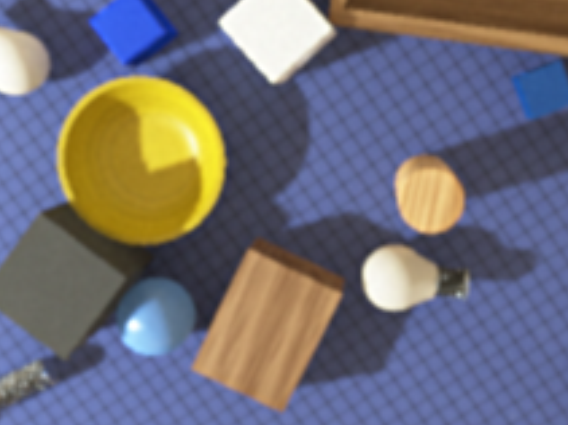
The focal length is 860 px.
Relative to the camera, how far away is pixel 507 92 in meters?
0.438

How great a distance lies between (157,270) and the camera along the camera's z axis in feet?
1.554

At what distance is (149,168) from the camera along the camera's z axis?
46.1 cm

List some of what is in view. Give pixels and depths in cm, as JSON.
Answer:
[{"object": "bowl", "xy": [141, 160], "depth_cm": 46.1}, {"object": "block", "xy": [267, 324], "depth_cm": 43.7}, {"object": "cylinder", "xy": [429, 195], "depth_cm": 38.4}, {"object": "cube", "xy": [542, 90], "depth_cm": 41.4}, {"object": "bulb", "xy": [410, 278], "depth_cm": 42.7}, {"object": "ball", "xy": [154, 316], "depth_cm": 43.7}]

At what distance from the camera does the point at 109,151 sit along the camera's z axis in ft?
1.513

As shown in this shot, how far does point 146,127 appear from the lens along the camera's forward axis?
0.458 metres
